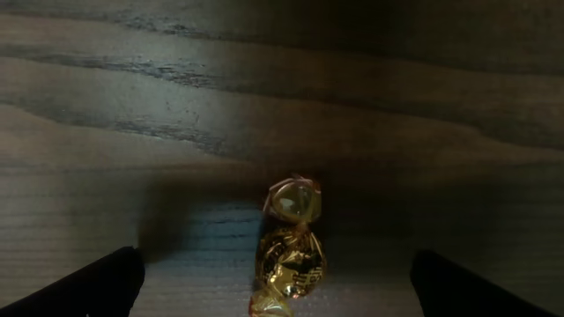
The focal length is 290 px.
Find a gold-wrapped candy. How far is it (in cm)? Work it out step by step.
Pixel: (291, 246)
Edges: (258, 243), (322, 252)
Size in the image = √((322 - 258)² + (252 - 243)²) = 65 px
Physical size ≈ 2.1 cm
Depth = focal length · physical size / size in the image = 290 · 2.1 / 65 = 9.4 cm
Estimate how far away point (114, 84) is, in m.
0.083
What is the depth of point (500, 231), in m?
0.098
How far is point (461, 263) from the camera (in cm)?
10.3
